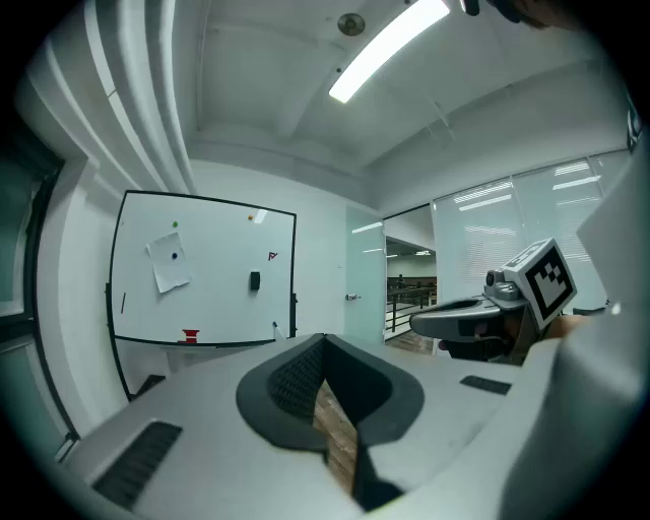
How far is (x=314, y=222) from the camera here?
2.011 meters

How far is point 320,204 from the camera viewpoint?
2.097m

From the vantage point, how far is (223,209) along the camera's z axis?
0.840m

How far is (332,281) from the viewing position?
206.8 cm

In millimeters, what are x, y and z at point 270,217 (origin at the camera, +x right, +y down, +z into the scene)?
(-374, -291, 1003)

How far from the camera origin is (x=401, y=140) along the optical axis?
203.1 centimetres

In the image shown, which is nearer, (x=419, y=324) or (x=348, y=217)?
(x=419, y=324)

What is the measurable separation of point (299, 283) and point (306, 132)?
92.98 inches

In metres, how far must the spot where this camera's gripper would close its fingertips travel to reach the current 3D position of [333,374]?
0.031

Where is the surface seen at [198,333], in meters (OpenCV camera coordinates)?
(-0.744, 0.434, 0.701)

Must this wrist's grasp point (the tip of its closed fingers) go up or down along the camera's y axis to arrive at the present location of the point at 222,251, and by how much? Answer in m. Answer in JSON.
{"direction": "up", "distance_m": 0.106}

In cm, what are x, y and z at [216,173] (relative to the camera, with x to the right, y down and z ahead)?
(-124.8, -100.7, 141.7)

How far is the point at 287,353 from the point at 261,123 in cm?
277.5

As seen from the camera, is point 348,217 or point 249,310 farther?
point 348,217

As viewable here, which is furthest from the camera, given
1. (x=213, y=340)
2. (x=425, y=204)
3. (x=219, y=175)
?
(x=425, y=204)

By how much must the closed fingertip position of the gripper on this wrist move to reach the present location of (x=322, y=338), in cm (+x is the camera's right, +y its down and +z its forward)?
(-1.0, 0.0, -1.2)

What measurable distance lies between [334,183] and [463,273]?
236.7 centimetres

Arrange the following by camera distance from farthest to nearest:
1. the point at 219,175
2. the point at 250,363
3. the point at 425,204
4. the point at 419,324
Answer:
the point at 425,204, the point at 219,175, the point at 419,324, the point at 250,363

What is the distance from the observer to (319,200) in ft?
6.895

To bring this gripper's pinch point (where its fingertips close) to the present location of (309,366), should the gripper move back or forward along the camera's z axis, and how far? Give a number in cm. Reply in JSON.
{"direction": "back", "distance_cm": 2.6}

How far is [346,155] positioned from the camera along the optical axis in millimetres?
2575

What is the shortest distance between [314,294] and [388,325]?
2.167 meters

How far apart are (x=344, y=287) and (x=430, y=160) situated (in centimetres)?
237.2

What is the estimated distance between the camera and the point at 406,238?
8.441 feet

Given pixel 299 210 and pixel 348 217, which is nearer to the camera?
pixel 299 210

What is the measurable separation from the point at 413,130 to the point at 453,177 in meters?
0.978

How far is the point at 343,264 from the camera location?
219.5cm
